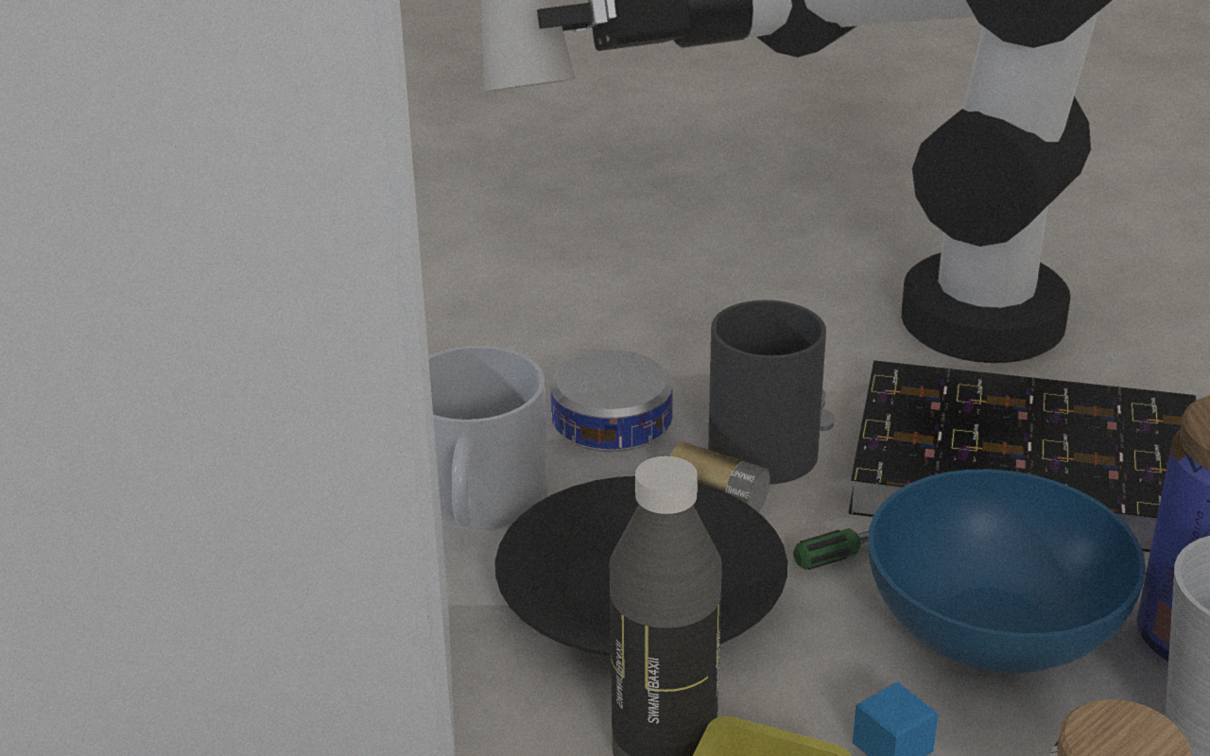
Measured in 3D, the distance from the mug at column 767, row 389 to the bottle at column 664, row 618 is 28.4 centimetres.
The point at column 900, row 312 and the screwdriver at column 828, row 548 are 32.9 centimetres apart.
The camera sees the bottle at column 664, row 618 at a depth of 82.8 centimetres.
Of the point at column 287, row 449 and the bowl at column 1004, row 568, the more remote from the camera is the bowl at column 1004, row 568.
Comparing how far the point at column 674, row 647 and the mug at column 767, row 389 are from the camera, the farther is the mug at column 767, row 389.
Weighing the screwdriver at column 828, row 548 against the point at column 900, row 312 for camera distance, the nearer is the screwdriver at column 828, row 548.
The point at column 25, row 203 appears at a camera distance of 68.0 centimetres.
